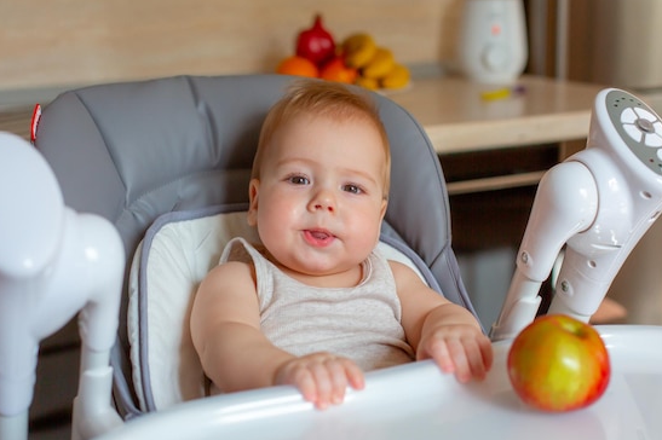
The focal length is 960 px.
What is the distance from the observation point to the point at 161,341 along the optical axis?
46.0 inches

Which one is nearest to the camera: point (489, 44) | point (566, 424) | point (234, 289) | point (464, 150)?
point (566, 424)

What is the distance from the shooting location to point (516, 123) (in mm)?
1887

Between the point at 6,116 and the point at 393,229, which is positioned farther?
the point at 6,116

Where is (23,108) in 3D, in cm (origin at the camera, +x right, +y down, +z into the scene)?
(-66, -24, 206)

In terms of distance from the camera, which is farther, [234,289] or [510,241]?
[510,241]

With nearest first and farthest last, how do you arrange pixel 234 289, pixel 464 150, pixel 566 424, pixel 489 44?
pixel 566 424 → pixel 234 289 → pixel 464 150 → pixel 489 44

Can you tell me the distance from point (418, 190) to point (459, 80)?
3.71 feet

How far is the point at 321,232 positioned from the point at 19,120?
3.10 ft

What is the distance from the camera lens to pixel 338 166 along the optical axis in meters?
1.20

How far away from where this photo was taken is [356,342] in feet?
3.93

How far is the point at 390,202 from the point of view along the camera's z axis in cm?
136

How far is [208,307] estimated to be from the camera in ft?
3.76

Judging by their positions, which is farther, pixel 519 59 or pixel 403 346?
pixel 519 59

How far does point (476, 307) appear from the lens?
7.41ft

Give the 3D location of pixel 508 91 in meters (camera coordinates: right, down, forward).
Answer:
(0.41, -0.29, 2.19)

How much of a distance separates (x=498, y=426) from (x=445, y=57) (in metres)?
1.75

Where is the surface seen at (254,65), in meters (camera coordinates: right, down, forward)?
(-0.18, -0.37, 2.32)

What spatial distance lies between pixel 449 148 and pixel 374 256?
0.61m

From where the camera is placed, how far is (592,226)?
3.33ft

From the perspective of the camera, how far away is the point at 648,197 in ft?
3.23

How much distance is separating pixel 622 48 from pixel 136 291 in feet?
5.46

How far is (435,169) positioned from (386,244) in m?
0.12
